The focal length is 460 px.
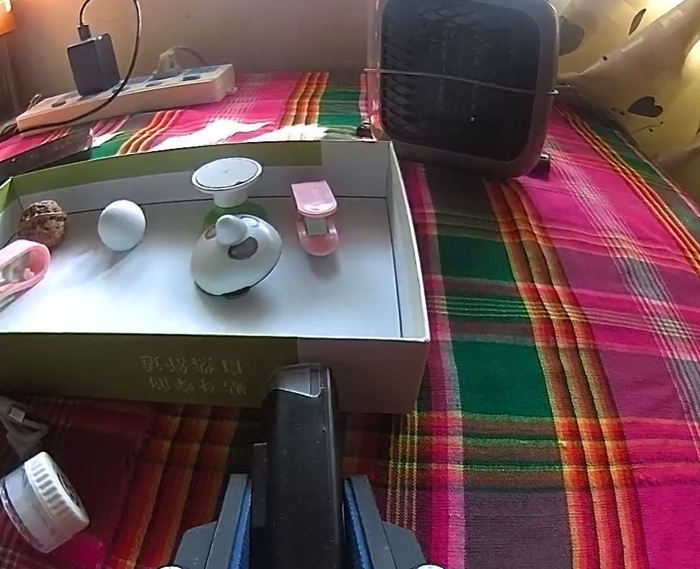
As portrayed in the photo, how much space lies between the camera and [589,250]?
238 mm

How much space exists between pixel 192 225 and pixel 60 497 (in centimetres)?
16.5

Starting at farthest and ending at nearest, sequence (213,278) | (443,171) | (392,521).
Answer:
(443,171)
(213,278)
(392,521)

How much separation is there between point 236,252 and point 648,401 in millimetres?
183

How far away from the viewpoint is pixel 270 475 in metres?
0.103

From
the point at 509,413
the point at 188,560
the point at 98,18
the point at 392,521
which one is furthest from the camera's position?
the point at 98,18

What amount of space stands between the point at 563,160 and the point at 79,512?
387 millimetres

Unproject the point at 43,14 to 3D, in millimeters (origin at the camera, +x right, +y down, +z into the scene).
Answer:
(-417, -427, 483)

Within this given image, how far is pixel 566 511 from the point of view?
0.124m

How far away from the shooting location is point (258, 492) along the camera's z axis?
0.103 metres

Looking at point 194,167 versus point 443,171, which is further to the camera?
point 443,171

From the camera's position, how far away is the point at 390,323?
0.598 ft

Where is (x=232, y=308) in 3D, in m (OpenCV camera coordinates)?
(-0.049, 0.009, 0.187)

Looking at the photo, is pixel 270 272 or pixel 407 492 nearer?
pixel 407 492

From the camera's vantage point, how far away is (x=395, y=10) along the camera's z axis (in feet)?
0.799

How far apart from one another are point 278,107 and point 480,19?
224mm

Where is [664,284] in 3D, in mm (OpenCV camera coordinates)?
(181, -9, 222)

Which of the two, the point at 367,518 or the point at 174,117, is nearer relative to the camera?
the point at 367,518

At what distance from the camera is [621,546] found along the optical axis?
0.371 feet

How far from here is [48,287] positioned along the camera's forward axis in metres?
0.201

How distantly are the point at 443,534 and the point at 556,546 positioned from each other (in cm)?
3.7

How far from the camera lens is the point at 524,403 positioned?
156mm

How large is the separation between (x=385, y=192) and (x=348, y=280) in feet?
0.247
